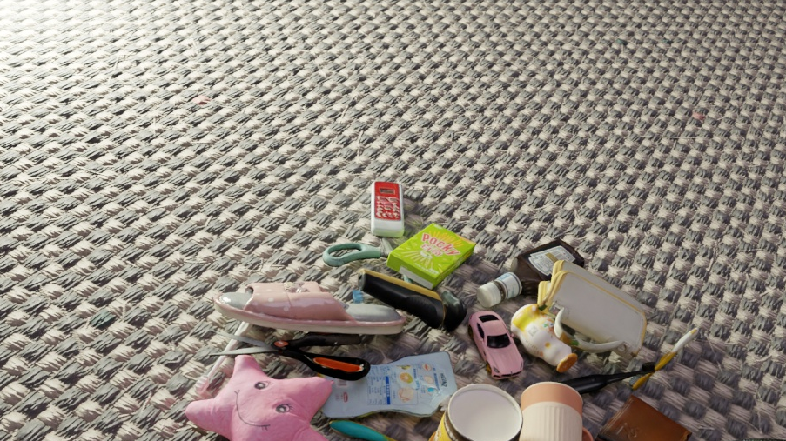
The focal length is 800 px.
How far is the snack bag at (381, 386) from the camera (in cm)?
108.5
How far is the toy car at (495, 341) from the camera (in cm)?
117.3
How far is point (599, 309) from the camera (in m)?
1.137
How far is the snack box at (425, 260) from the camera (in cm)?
127.3
